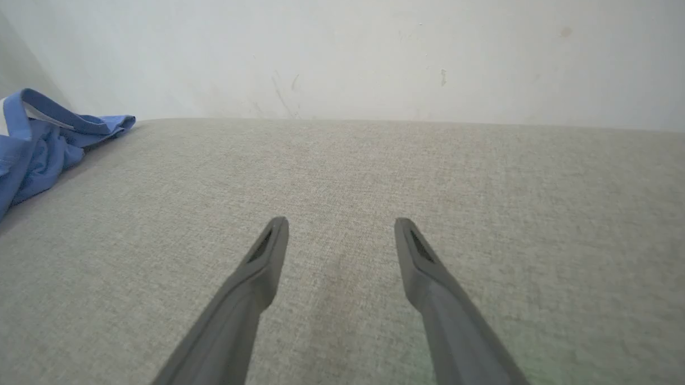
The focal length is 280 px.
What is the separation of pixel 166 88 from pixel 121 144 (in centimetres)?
33.0

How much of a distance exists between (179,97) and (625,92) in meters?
0.731

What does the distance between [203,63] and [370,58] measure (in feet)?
1.042

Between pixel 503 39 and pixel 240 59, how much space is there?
1.289 ft

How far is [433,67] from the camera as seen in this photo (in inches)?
14.61

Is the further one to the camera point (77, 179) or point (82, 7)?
point (82, 7)

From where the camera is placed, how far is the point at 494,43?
12.98 inches

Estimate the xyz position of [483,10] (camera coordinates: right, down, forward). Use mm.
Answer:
(159, -204, 316)

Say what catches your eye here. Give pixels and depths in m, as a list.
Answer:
- white wall (350,50): 0.401 m

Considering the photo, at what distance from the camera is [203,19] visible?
461mm

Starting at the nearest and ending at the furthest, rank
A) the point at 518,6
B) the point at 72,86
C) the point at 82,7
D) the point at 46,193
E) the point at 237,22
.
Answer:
the point at 46,193, the point at 518,6, the point at 237,22, the point at 82,7, the point at 72,86

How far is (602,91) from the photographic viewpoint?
1.026 ft

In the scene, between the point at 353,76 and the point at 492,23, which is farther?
the point at 353,76

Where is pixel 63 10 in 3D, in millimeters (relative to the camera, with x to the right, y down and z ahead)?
(-579, -378, 567)

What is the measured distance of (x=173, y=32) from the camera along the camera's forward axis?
500 millimetres

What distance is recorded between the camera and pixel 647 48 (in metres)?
0.274

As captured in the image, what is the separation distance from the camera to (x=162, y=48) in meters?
0.533

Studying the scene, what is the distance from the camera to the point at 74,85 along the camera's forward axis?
28.40 inches
